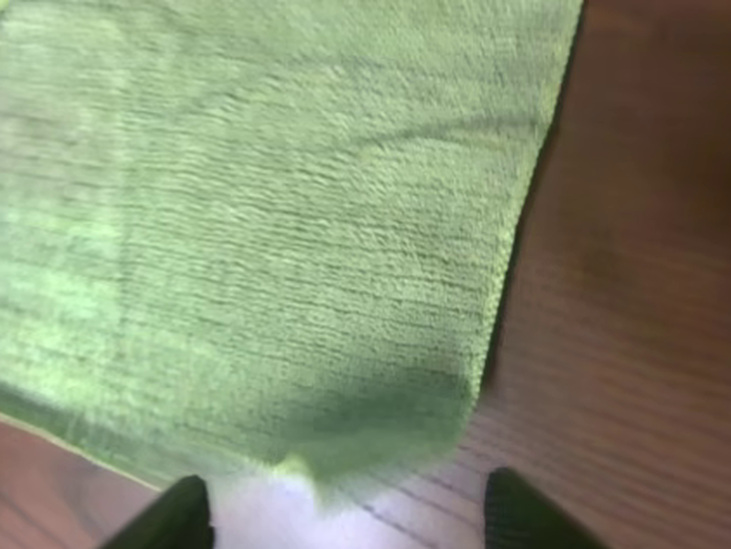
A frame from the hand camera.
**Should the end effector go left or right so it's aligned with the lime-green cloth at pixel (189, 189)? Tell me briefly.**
Hmm, left.

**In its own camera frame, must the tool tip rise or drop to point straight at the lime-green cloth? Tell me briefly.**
Shift up.

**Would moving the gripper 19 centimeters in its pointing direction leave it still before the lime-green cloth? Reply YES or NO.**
NO

